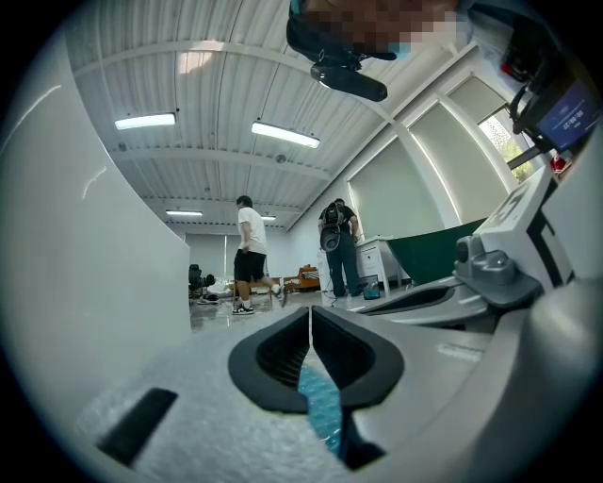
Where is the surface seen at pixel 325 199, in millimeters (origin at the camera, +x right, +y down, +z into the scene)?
(592, -1221, 4114)

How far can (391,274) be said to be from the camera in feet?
6.66

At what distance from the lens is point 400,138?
198.7 centimetres

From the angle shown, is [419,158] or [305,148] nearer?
[419,158]

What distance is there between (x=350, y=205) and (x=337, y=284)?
195.8 cm

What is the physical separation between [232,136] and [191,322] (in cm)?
292.7

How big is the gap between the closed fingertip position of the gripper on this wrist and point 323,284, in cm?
356.0

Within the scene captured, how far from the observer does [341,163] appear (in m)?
3.25

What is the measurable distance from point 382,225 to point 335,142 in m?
1.99

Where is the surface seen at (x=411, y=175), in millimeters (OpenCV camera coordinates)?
(1831, -1122, 2015)

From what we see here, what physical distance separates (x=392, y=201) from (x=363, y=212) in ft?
2.38

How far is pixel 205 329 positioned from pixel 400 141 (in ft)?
12.38

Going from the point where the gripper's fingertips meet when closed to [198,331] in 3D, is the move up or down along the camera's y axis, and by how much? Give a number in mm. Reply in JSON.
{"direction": "down", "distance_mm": 637}

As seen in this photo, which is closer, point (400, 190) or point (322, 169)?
point (400, 190)

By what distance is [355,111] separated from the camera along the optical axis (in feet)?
6.45

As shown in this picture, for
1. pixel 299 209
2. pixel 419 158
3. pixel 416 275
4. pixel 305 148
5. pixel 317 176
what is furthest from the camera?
pixel 299 209

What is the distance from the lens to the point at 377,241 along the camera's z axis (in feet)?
6.64

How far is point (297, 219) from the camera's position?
17.956ft

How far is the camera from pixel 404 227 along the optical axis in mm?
2206

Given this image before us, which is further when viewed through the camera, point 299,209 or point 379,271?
point 299,209

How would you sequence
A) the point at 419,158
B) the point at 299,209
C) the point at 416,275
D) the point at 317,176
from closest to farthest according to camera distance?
the point at 416,275, the point at 419,158, the point at 317,176, the point at 299,209

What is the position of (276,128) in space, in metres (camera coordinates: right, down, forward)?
(-0.451, -1.740, 1.860)

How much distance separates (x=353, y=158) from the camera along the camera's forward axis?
3.06 m

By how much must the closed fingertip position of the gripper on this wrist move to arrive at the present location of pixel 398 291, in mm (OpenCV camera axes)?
(1288, 655, 1626)

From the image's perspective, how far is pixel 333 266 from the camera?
225.8 cm

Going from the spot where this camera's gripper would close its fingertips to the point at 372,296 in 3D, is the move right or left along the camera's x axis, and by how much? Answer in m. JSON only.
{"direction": "right", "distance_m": 0.779}

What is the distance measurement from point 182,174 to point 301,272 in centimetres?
400.0
